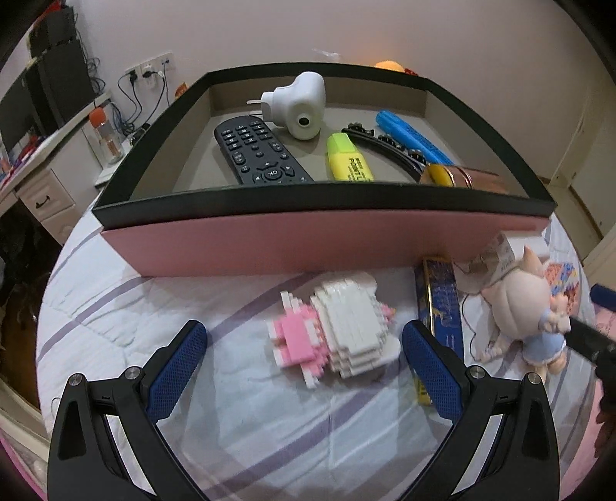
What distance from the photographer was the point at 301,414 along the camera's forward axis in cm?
8.6

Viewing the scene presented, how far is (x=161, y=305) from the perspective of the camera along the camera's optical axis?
11.3 centimetres

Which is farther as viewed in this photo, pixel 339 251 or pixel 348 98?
pixel 348 98

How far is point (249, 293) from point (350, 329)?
56 mm

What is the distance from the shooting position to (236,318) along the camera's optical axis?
0.364 ft

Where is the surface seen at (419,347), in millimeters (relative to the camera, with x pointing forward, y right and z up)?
(87, 50, -40)

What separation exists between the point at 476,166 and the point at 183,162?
271mm

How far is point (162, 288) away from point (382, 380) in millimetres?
126

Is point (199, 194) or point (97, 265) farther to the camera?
point (97, 265)

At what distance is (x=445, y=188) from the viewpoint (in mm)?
80

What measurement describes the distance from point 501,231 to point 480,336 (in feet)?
0.200

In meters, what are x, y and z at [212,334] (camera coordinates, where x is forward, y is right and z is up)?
(0.106, -0.044, -0.040)

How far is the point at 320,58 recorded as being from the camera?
2.265 feet

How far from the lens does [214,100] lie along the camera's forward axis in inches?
9.02

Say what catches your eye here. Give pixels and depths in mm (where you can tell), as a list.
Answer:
- blue marker [412,139]: 180 mm
- copper tube [474,179]: 102 mm
- doll [524,305]
- remote [258,152]: 154 mm
- yellow marker [347,158]: 152 mm
- white plug [298,106]: 157 mm

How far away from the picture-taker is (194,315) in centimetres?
11.1

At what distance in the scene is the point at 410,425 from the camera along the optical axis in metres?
0.081
